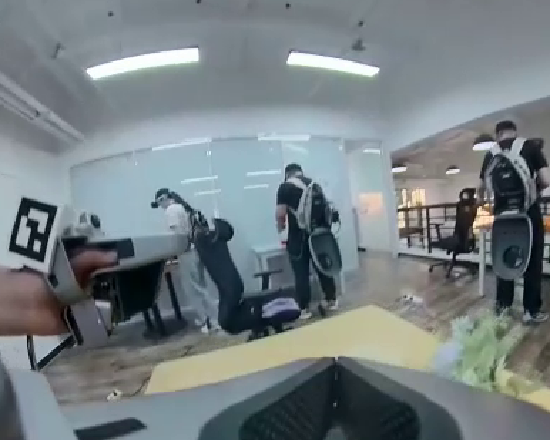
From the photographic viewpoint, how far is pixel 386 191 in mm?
3672

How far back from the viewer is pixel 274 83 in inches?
133.07

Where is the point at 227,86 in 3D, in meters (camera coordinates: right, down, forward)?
(-0.821, -2.088, 3.267)

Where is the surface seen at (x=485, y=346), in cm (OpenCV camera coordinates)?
(26.3, 16.0, 15.9)

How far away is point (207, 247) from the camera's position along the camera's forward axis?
138.3 cm

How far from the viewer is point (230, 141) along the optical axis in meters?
3.250

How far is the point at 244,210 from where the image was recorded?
3.215m

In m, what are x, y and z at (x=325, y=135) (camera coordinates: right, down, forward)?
(0.794, -1.435, 3.496)

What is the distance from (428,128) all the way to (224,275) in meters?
3.602

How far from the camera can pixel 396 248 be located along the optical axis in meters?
3.626

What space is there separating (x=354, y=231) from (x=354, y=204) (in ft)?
2.072

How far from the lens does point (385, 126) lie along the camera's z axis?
12.266 feet

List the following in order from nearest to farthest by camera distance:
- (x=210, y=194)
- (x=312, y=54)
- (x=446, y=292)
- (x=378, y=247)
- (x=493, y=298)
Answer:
(x=493, y=298) < (x=446, y=292) < (x=312, y=54) < (x=210, y=194) < (x=378, y=247)

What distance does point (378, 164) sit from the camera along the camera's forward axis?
383.3 cm

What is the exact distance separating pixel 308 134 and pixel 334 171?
73.7 cm

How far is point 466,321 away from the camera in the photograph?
0.215m

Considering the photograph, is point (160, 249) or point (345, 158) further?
point (345, 158)

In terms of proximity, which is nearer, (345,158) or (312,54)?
(312,54)

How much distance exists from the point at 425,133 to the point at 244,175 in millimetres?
2955

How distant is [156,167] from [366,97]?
148.42 inches

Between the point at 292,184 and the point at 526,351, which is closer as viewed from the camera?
the point at 526,351

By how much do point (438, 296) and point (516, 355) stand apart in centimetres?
109.0

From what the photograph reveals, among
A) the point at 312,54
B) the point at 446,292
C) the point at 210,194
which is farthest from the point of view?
the point at 210,194
